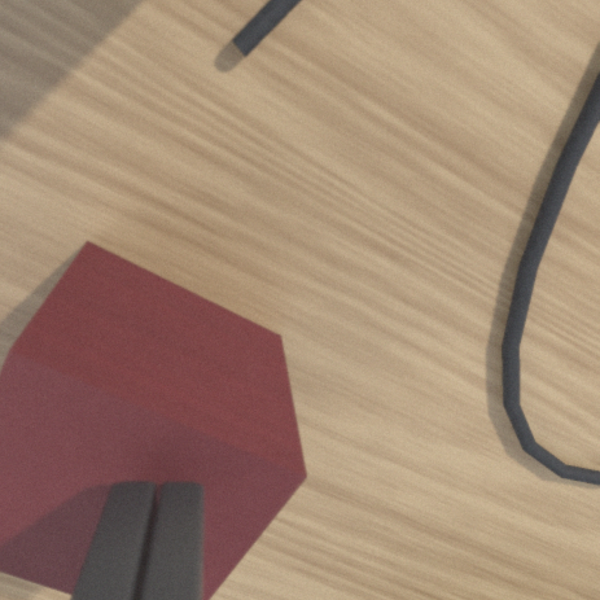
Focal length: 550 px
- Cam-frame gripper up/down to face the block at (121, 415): up
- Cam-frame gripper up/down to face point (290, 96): up
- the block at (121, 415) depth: 8.0 cm
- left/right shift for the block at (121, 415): left 0.5 cm
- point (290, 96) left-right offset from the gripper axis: right 2.2 cm
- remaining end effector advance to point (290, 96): 5.2 cm
